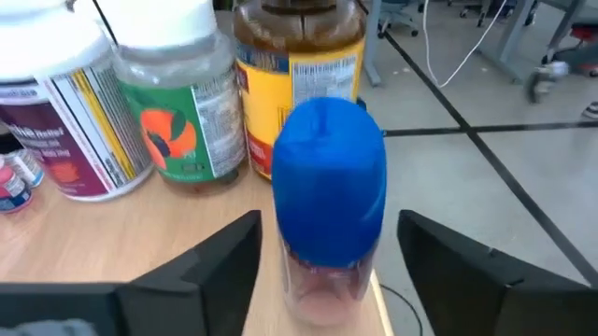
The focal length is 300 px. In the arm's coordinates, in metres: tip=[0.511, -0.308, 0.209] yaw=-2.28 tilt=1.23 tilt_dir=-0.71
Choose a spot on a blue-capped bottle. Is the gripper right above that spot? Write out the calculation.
Blue-capped bottle: pixel (327, 188)
Going straight down, the gripper lands at: (329, 220)
Gap right in the image: about -0.003 m
Gap up in the image: about -0.009 m (measured parallel to the ground, though from here the point appears above the landing spot)
Image right, in the arm's axes = (cos(yaw), sin(yaw)) = (cos(-2.28), sin(-2.28)) = (-0.651, -0.759)
Image up, in the arm's axes = (-sin(yaw), cos(yaw)) = (0.759, -0.651)
Move = gap right * image right + gap up * image up = -0.003 * (-0.651, -0.759) + (-0.009) * (0.759, -0.651) = (-0.005, 0.008) m
New position = tip + move = (0.511, -0.308) + (-0.005, 0.008) = (0.506, -0.300) m
Distance to move = sqrt((-0.005)^2 + 0.008^2) = 0.009 m
Lined up (within 0.02 m)? 0.009 < 0.02, so yes
